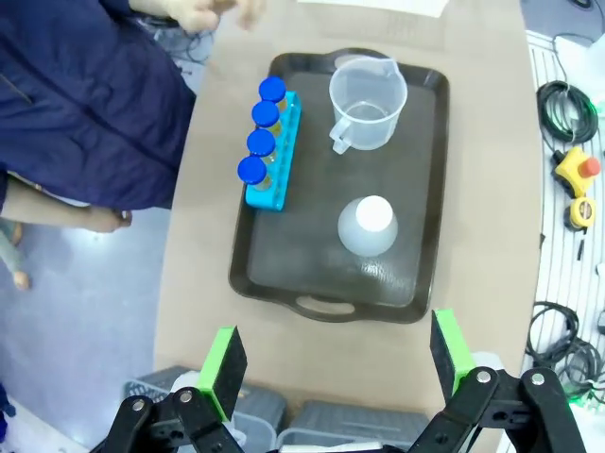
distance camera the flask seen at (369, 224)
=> 35.1 cm or so.
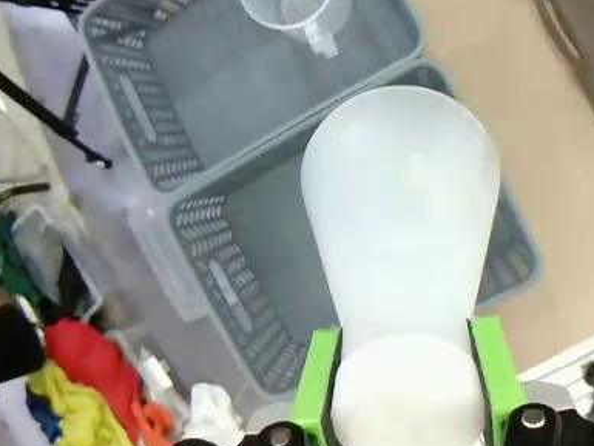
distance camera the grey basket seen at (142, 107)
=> 59.7 cm or so.
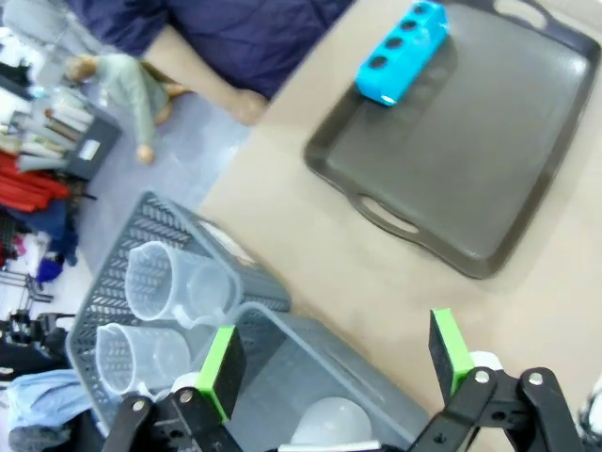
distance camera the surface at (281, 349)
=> 41.0 cm or so.
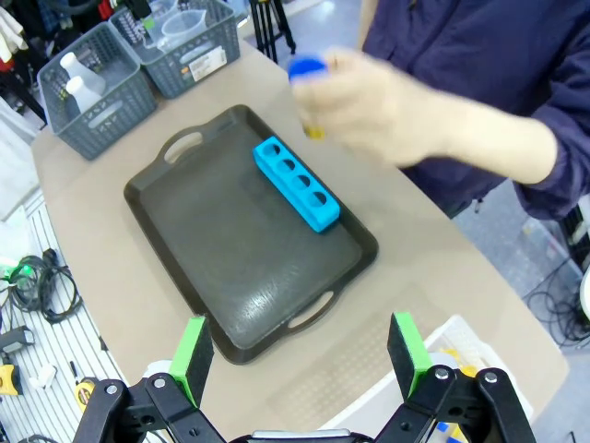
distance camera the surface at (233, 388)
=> 46.6 cm or so.
